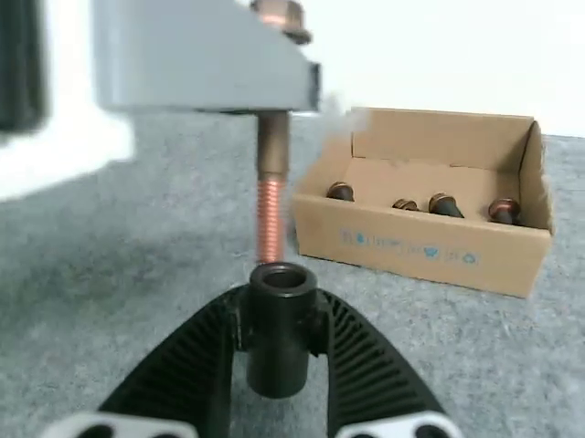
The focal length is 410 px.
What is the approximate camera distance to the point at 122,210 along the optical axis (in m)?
0.365

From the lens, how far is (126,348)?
246mm

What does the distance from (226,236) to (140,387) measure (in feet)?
0.797

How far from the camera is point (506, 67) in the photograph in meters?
0.392

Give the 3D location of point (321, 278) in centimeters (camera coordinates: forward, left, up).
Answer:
(27.8, -1.2, -4.0)

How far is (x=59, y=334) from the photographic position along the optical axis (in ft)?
0.850

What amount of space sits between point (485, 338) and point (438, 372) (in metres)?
0.036

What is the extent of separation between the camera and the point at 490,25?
1.238 ft

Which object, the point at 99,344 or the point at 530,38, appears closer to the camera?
the point at 99,344

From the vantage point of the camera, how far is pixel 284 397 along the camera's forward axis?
0.397ft

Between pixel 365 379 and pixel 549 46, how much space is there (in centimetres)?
39.6

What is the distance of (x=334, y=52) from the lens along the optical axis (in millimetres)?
446

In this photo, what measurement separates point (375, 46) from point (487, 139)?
0.515 ft

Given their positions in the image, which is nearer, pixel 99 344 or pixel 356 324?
pixel 356 324

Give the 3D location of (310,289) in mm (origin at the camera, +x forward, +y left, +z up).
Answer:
(112, -2, -19)

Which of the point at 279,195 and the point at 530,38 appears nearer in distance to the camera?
the point at 279,195

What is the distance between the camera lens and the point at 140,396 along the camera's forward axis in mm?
80
